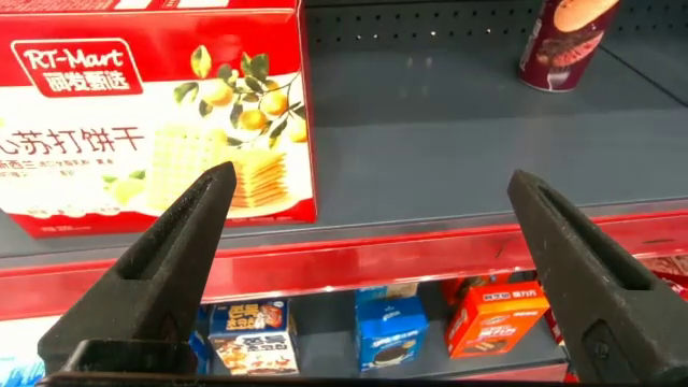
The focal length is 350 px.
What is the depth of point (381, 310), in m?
0.492
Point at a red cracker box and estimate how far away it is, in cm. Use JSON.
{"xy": [151, 108], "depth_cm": 17.3}
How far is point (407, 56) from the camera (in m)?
0.439
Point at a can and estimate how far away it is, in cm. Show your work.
Position in the image: (564, 43)
Endpoints: (535, 23), (595, 53)
Size in pixels = √((595 − 535)² + (53 − 23)²) = 67 px
Physical size ≈ 6.9 cm
Depth = focal length × physical size / size in pixels = 350 × 6.9 / 67 = 36.0 cm
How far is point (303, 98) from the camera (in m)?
0.181
